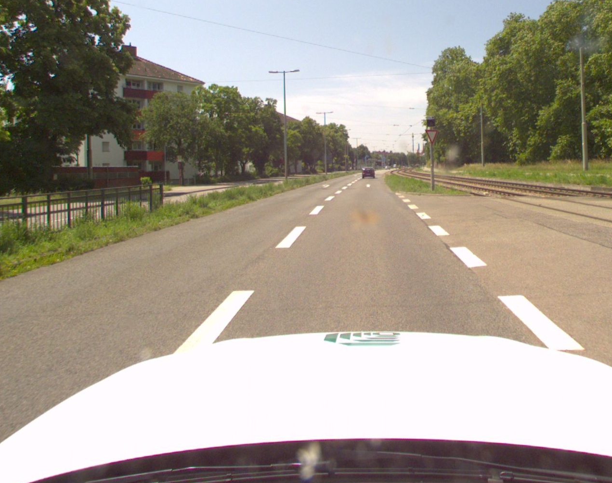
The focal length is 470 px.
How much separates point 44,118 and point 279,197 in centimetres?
1489

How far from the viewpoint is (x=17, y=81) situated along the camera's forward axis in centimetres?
3184

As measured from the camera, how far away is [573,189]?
71.6 ft

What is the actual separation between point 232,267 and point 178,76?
2571 inches

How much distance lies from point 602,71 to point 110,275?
56.5m

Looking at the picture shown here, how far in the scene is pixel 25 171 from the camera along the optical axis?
94.5 feet

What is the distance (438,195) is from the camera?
20.8 m

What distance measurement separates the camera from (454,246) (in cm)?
809

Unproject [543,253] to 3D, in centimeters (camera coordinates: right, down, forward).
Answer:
(362, 19, 689)

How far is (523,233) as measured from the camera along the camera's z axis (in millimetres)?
8812

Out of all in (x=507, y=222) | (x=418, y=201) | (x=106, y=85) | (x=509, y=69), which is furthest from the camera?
(x=509, y=69)

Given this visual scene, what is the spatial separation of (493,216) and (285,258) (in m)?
6.55

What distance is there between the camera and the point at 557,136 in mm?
51614

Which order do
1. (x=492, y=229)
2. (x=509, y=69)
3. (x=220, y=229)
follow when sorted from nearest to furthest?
(x=492, y=229) → (x=220, y=229) → (x=509, y=69)

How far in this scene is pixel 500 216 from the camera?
38.0 ft

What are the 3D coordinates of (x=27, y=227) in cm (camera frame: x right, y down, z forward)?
(-522, -34, 958)

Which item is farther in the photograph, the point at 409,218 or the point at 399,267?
the point at 409,218

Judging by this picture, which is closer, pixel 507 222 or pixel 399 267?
pixel 399 267

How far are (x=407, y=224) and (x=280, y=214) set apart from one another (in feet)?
17.3

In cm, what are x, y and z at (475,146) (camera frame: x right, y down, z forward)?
(2851, -1539, 7412)

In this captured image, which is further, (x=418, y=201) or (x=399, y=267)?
(x=418, y=201)

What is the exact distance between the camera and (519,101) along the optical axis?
5371 centimetres

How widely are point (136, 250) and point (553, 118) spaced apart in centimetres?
5127
